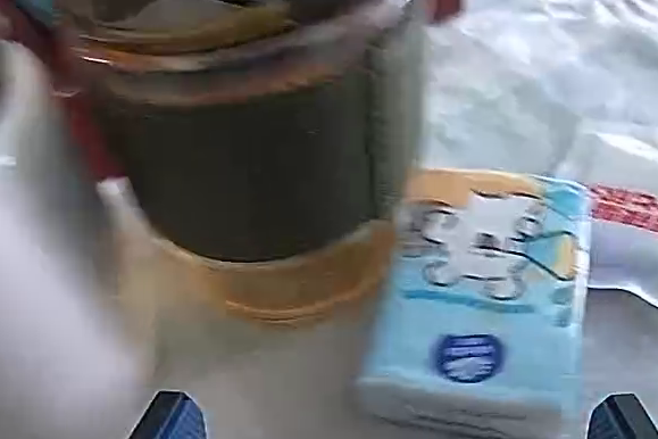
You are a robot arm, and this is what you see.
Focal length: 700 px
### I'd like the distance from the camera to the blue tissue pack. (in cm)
18.0 centimetres

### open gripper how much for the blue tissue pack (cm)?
5.2 centimetres

